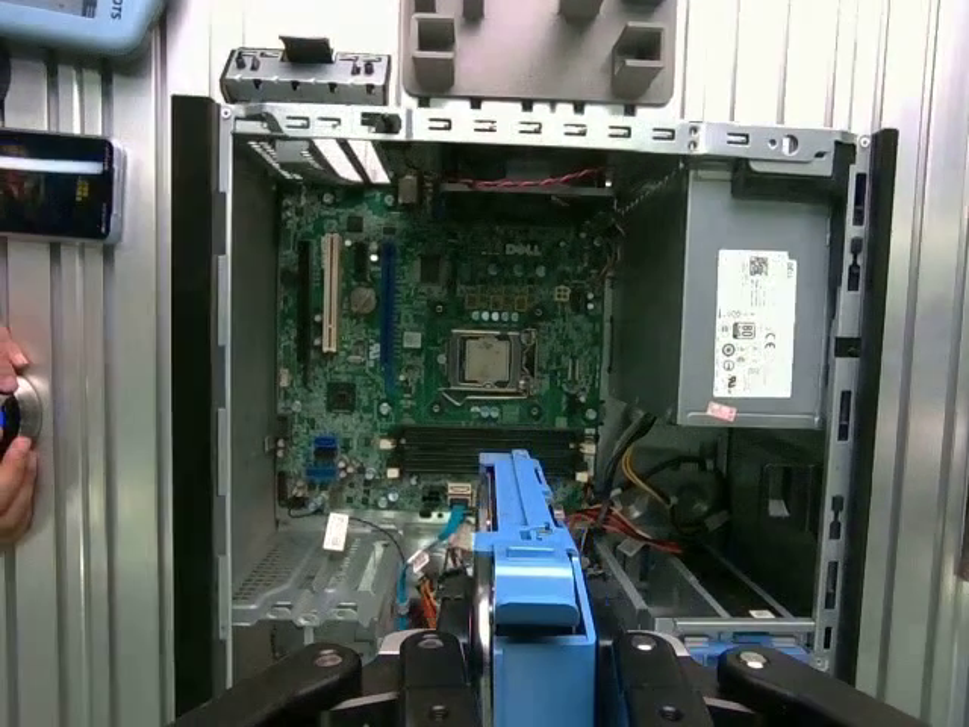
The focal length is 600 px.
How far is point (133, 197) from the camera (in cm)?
45.2
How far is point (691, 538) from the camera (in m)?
0.462
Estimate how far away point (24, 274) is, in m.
0.453
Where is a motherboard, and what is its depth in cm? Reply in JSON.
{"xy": [442, 333], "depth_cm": 44.8}
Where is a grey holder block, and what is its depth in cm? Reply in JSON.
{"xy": [432, 31], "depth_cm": 41.7}
